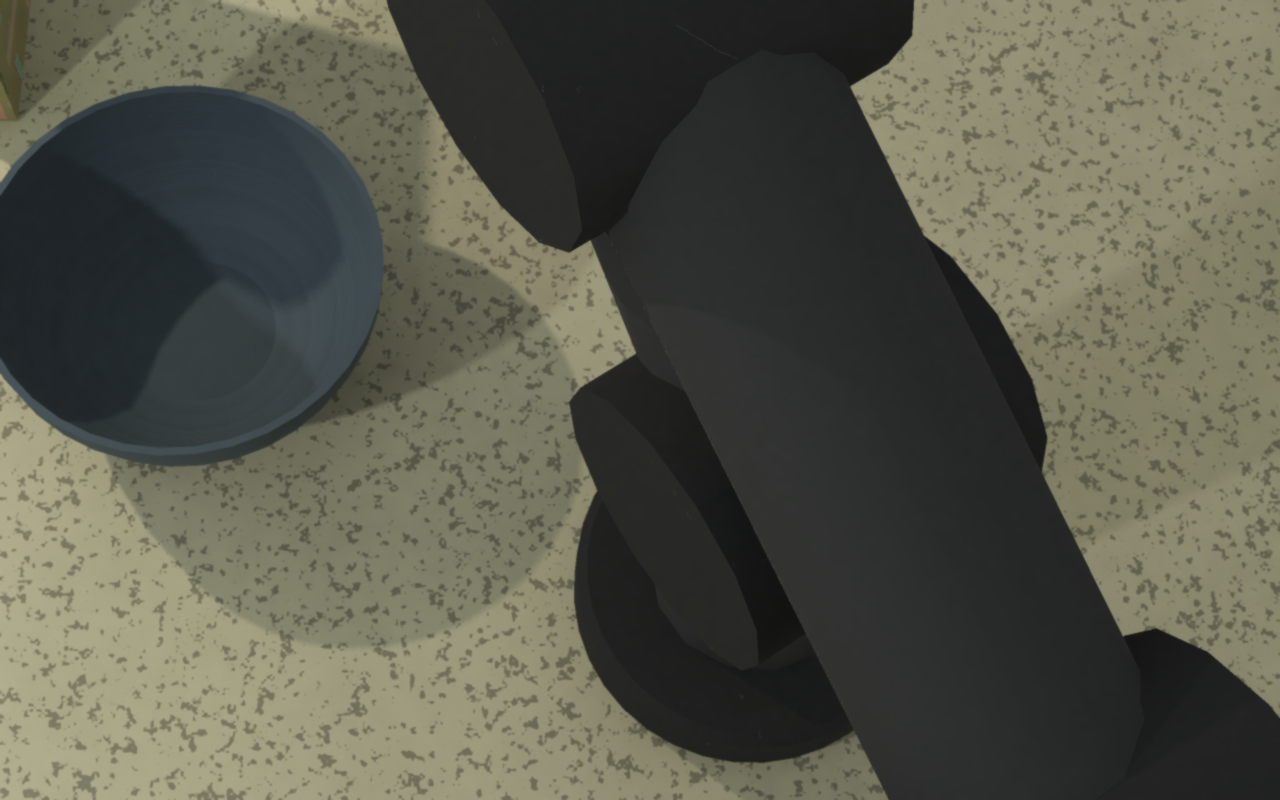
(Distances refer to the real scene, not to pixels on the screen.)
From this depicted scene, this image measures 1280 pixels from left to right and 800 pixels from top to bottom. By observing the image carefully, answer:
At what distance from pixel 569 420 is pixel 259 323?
13.4 centimetres

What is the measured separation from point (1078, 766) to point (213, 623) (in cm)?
38.9

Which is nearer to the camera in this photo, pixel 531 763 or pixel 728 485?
pixel 728 485

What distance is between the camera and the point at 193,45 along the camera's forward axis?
0.941 metres

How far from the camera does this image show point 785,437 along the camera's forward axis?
0.585 metres

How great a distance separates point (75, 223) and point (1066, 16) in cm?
44.4

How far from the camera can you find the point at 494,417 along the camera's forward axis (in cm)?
88.6

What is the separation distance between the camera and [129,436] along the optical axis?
2.793 ft

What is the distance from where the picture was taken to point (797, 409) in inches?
22.88

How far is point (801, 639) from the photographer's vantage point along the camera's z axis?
30.95 inches

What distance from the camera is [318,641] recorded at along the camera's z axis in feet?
2.779

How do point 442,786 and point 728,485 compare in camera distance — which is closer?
point 728,485

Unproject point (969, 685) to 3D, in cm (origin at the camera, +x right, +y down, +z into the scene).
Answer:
(8.8, 7.7, 58.1)

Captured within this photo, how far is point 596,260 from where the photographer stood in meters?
0.916

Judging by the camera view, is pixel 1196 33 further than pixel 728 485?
Yes

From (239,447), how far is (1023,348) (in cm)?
33.1

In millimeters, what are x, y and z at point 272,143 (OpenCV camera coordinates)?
(-148, -104, 874)
